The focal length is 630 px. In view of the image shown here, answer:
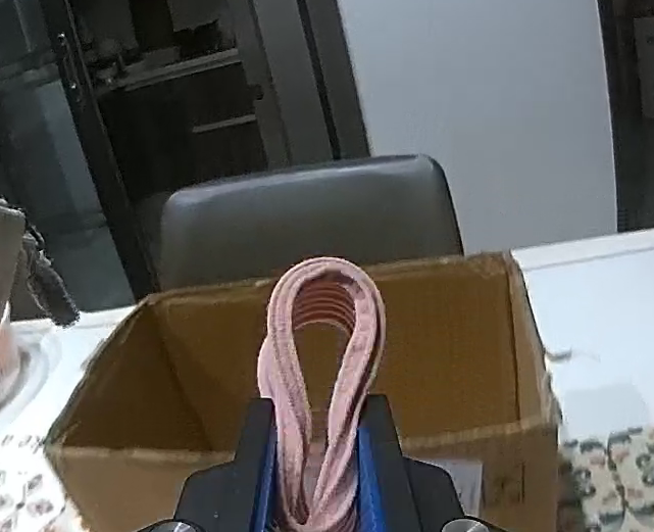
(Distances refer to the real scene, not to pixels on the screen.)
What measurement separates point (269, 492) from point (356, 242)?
62.3 centimetres

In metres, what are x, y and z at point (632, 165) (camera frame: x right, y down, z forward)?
(1.420, -0.456, 2.664)

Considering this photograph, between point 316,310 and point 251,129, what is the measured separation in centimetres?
335.4

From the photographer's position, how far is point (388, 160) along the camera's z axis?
0.71 metres

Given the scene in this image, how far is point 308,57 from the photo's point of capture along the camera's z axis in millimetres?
1481

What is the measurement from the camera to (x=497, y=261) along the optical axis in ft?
1.12

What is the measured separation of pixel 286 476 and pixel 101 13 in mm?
4085

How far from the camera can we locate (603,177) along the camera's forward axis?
1.41m

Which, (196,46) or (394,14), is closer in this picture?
(394,14)

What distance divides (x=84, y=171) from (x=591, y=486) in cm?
167.7

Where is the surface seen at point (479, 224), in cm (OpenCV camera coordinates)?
(37.1, -10.1, 150.8)

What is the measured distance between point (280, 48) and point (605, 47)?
31.61 inches

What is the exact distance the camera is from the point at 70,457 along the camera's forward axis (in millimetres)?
261

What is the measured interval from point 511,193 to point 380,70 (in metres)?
0.43

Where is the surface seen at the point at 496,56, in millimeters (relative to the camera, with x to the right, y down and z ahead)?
(381, -466, 1323)

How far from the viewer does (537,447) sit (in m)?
0.22

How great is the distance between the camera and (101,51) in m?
3.69

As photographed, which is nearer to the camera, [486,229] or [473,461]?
[473,461]

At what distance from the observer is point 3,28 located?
1.54m

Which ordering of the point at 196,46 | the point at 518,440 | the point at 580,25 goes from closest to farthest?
the point at 518,440 → the point at 580,25 → the point at 196,46

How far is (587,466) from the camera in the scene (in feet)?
1.22

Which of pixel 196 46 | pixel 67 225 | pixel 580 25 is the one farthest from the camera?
pixel 196 46

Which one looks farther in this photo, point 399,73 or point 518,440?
point 399,73
